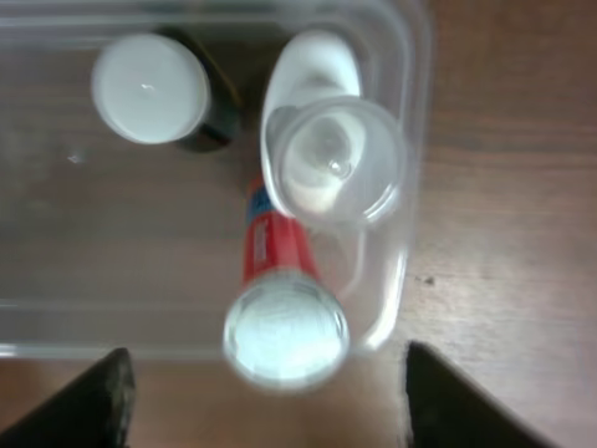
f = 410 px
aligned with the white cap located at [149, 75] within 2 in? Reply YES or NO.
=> NO
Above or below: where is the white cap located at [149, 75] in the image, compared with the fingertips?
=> above
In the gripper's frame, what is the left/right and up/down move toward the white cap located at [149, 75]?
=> 1.1 in left, 2.4 in up
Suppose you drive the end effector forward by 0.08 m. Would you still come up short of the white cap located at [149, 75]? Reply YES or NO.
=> NO
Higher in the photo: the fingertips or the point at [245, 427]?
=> the fingertips
